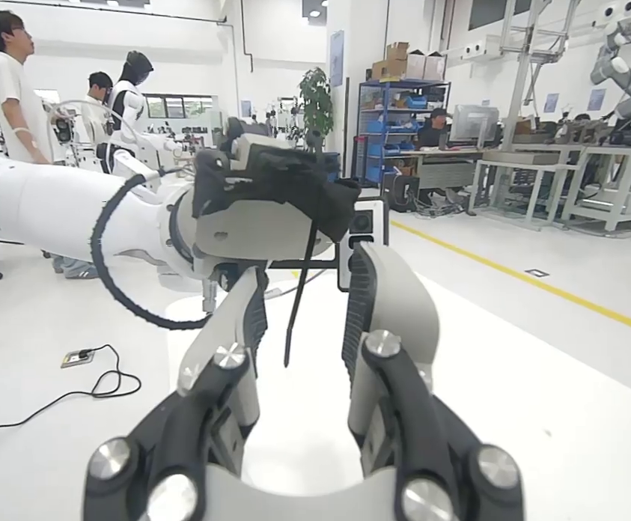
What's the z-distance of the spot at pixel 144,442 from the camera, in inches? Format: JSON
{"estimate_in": 2.7}
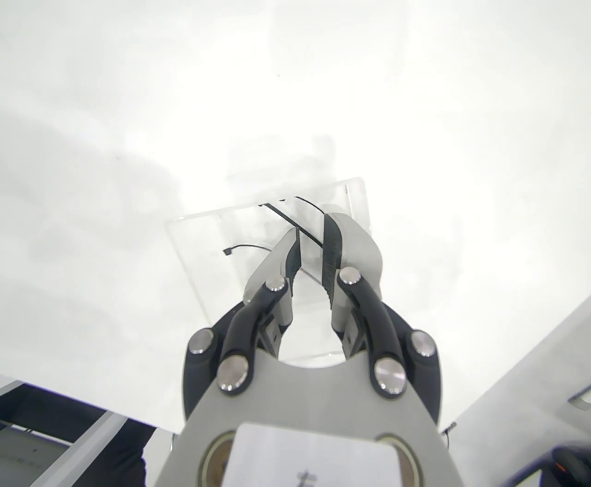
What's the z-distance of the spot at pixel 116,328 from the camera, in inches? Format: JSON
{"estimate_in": 6.5}
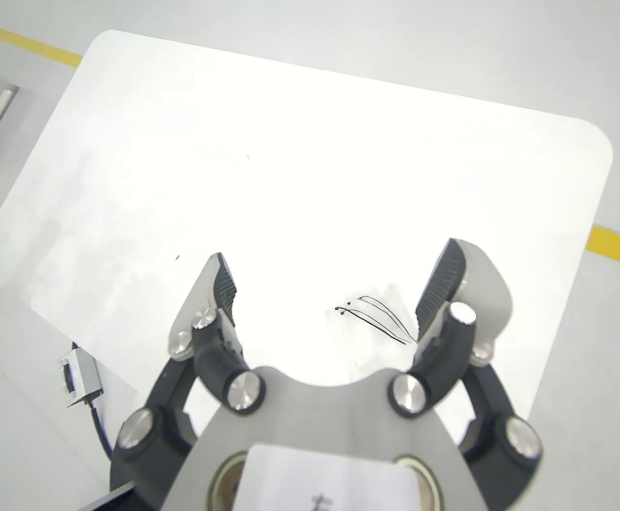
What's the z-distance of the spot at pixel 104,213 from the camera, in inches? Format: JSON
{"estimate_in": 16.0}
